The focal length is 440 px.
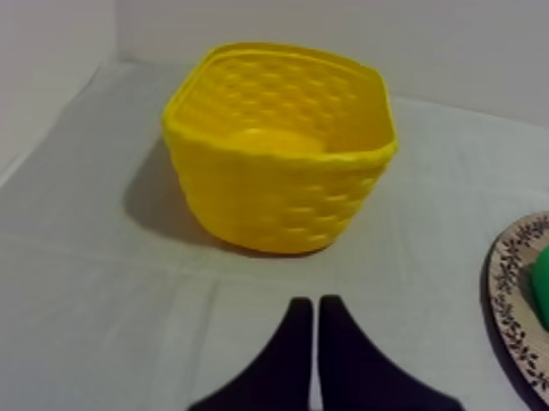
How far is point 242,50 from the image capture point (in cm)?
47.5

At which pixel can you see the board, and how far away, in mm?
(508, 312), 339 mm

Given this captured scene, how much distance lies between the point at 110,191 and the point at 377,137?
273mm

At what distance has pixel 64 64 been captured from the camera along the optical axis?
537 mm

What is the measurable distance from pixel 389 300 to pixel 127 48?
1.897ft

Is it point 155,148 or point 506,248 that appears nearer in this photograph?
point 506,248

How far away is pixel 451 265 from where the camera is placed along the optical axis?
15.59 inches

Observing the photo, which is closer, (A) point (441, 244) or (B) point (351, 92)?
(A) point (441, 244)

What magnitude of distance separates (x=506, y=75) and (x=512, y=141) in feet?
0.374

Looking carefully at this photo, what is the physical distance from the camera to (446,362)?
1.022ft

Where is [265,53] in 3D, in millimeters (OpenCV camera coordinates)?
(-12, -173, 483)

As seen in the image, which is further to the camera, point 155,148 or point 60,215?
point 155,148

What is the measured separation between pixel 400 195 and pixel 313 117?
0.142 metres

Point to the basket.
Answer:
(280, 147)

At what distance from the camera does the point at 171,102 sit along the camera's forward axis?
0.359 meters

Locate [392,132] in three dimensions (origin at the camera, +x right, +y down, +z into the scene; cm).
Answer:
(9.5, -6.0, 34.5)

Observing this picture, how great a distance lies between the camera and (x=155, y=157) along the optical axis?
0.489 meters

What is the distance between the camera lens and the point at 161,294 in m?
0.345

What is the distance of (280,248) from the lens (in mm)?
376
